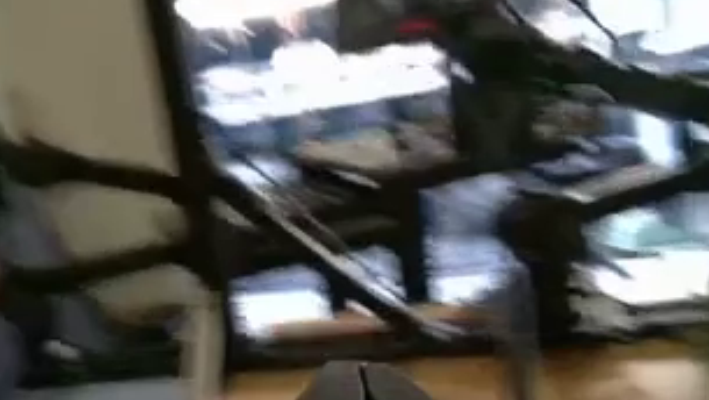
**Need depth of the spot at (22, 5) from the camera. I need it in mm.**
I'd say 3293 mm.

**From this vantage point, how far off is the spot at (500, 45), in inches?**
It's about 26.6 in away.

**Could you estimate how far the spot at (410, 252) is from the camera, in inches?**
Depth: 52.4 in.

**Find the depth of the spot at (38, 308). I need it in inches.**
The camera is 34.7 in from the spot at (38, 308).

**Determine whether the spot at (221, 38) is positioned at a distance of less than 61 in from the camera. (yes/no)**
No.

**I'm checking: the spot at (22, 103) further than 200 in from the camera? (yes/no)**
No.

